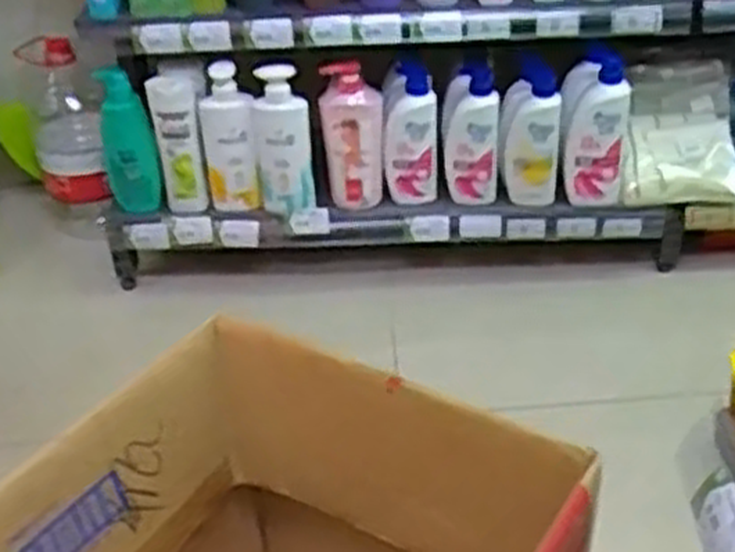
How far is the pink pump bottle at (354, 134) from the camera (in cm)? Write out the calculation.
Edges: (350, 60), (350, 210)
Real size: about 22.9 cm
Size in pixels = 210 - 60 = 150 px
Focal length: about 1010 px
Distance = focal length * real size / size in pixels = 1010 * 22.9 / 150 = 154.2 cm
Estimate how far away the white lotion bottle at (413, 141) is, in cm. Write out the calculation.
Edges: (410, 60), (409, 205)
Real size: about 22.4 cm
Size in pixels = sqrt((410 - 409)^2 + (205 - 60)^2) = 145 px
Distance = focal length * real size / size in pixels = 1010 * 22.4 / 145 = 156.0 cm
